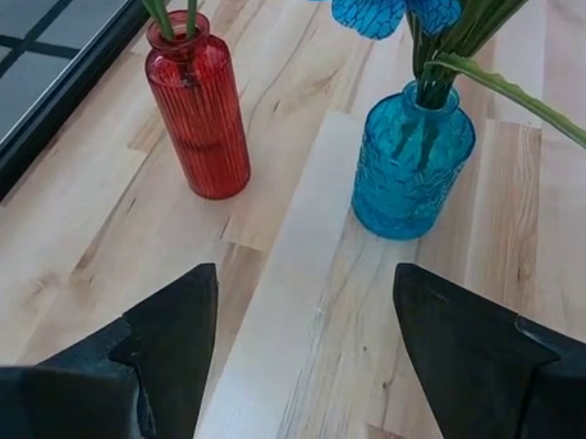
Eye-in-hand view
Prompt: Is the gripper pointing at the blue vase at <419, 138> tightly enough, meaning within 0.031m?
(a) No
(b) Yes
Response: a

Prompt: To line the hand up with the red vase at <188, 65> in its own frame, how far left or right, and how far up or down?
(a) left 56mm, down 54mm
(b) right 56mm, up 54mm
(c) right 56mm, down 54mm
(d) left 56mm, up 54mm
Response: d

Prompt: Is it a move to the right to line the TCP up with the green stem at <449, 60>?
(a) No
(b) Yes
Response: b

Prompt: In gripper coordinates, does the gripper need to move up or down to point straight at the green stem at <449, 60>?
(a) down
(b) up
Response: b

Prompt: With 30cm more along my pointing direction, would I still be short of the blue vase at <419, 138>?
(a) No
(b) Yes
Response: a

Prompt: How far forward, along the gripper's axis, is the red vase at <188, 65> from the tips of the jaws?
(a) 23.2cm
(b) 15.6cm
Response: b

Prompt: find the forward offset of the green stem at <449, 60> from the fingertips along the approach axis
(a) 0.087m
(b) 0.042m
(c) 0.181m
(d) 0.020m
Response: a

